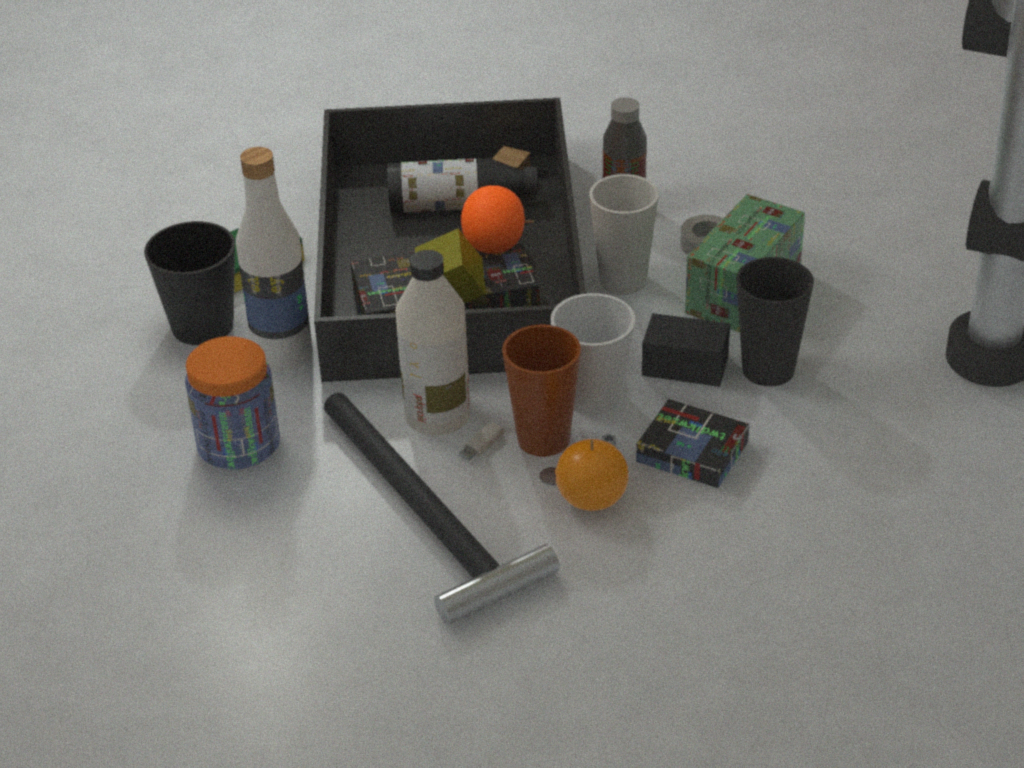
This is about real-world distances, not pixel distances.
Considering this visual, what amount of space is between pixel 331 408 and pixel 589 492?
0.910ft

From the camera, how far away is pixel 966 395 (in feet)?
6.017

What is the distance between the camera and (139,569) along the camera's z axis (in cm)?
168.6

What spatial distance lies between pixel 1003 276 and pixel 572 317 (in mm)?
399

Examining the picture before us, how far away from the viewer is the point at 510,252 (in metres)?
1.959

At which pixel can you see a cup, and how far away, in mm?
(598, 348), 1761 mm

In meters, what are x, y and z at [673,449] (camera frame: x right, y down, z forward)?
(0.146, 0.059, 1.751)

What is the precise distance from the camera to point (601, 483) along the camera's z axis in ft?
5.539

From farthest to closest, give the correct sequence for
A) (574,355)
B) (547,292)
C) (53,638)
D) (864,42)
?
(864,42) > (547,292) > (574,355) > (53,638)

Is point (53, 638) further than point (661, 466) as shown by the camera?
No

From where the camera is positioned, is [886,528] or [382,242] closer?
[886,528]

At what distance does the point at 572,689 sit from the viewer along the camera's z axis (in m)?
1.566

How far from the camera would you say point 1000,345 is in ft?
5.996

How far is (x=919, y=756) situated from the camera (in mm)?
1504

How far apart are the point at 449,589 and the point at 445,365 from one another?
234 millimetres

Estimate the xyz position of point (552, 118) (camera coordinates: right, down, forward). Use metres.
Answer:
(0.045, -0.294, 2.136)

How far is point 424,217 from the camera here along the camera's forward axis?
208.1 centimetres

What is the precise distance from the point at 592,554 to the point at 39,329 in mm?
644
